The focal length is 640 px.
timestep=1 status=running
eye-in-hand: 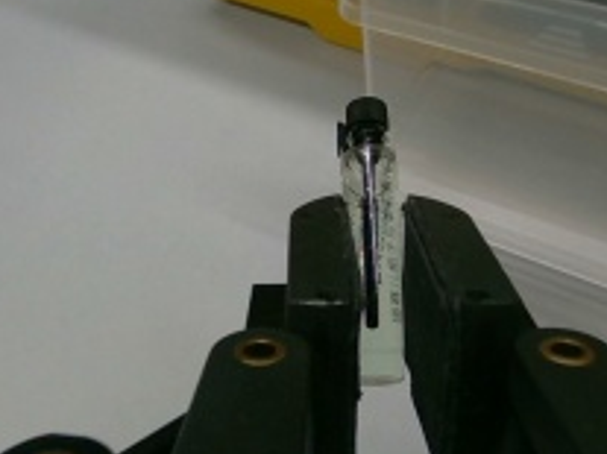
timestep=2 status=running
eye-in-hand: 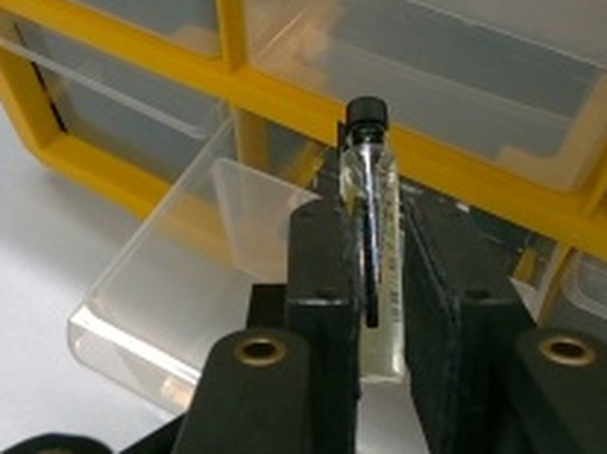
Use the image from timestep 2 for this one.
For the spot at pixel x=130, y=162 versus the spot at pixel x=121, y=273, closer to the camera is the spot at pixel x=121, y=273.
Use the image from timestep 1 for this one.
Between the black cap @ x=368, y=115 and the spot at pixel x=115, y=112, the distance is 216 millimetres.
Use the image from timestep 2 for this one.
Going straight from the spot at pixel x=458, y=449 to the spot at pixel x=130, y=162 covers 266 millimetres.
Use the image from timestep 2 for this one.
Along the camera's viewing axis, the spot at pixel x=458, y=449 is 74 millimetres out.
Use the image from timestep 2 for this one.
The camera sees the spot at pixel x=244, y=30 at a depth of 201 millimetres.
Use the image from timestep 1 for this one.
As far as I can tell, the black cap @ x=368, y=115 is 99 millimetres from the camera.
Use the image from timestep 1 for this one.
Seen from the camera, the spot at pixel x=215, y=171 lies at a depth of 261 millimetres.
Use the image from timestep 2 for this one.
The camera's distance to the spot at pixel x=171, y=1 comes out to 208 millimetres.
